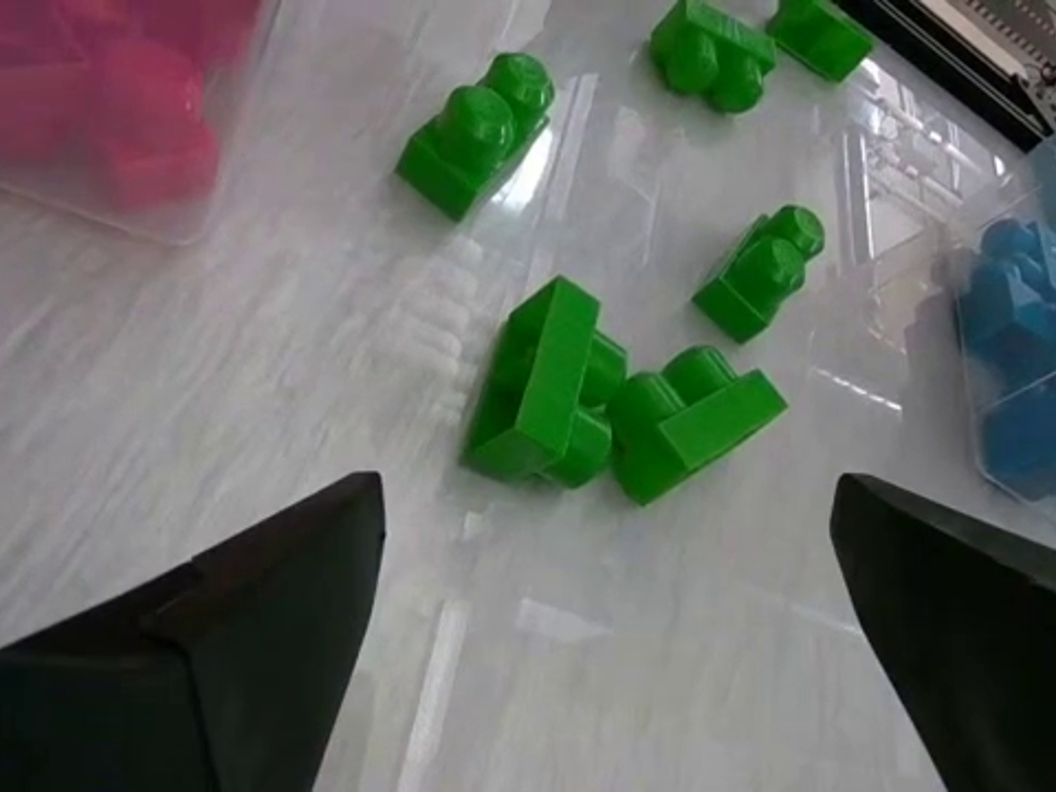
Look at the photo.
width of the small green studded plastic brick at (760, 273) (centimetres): 3
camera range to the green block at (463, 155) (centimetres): 25
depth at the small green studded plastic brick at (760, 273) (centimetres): 30
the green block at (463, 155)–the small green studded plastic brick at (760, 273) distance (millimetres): 132
